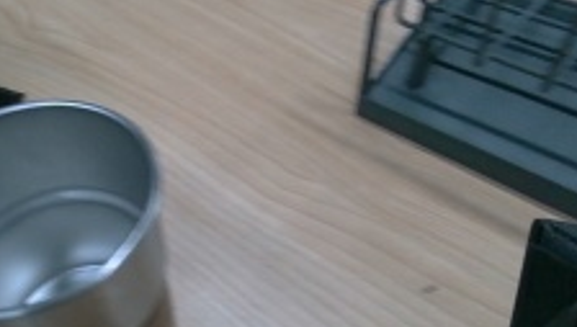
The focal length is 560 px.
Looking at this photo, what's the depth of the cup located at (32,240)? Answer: 19 centimeters, roughly.
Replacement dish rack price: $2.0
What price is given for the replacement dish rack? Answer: $2.0
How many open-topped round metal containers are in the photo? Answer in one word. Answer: One
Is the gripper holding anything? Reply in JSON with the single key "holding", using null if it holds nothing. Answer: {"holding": null}
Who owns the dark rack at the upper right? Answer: The photo can't tell.
